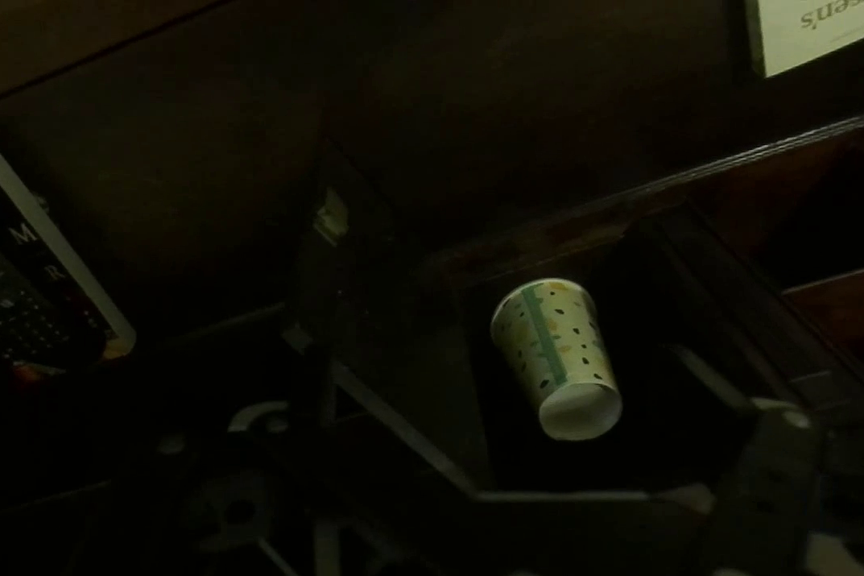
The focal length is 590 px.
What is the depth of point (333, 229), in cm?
31.7
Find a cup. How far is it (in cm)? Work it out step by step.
Location: (544, 331)
Edge pixels: (522, 285), (606, 431)
Apparent size = √((606 − 522)² + (431 − 285)²) = 168 px
Physical size ≈ 12.7 cm
Distance = focal length × physical size / apparent size = 590 × 12.7 / 168 = 44.6 cm
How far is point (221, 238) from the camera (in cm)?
46.8
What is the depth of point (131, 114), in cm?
40.8
